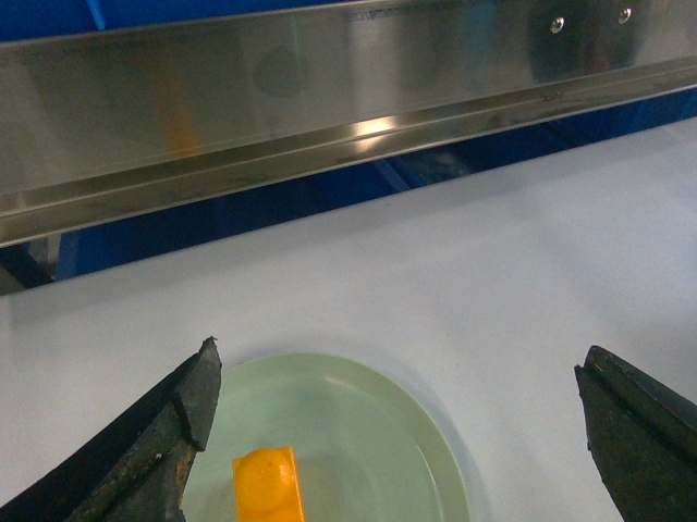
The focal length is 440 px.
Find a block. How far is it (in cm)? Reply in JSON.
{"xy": [268, 486], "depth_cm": 19.1}
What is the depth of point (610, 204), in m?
0.404
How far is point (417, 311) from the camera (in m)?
0.322
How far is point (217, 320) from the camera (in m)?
0.307
